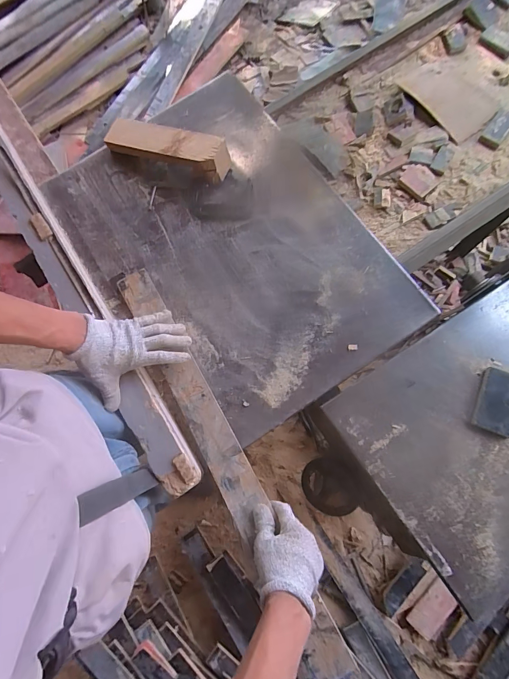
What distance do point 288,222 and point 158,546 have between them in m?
1.238

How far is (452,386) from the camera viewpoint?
1.930 ft

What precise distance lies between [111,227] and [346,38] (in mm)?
1683

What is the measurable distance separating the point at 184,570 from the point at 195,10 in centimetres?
272.7

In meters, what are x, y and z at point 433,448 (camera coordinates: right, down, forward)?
(0.296, 0.182, 0.565)

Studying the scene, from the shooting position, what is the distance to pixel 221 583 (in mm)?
1105

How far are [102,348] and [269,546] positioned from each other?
377 mm

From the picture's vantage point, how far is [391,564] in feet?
3.684

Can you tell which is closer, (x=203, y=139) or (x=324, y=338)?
(x=324, y=338)

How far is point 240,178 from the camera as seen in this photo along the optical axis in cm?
75.4

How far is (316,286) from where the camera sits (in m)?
0.662

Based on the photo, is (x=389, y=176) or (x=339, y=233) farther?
(x=389, y=176)

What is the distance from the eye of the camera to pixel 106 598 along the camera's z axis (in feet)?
1.144

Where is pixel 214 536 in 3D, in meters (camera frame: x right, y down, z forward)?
(-0.151, 0.736, 1.243)

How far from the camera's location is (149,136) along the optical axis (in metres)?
0.742

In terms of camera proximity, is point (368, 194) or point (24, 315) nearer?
point (24, 315)

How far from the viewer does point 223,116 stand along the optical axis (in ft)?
2.628

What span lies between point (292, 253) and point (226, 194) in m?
0.200

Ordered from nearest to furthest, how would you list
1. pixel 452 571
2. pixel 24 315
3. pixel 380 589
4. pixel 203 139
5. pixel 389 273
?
1. pixel 24 315
2. pixel 452 571
3. pixel 389 273
4. pixel 203 139
5. pixel 380 589

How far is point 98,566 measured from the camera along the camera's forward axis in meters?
0.346

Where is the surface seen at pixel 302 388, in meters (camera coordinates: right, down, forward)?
(0.085, 0.089, 0.611)

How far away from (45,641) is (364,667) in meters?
1.194

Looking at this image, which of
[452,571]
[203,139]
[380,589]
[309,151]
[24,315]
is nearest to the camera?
[24,315]
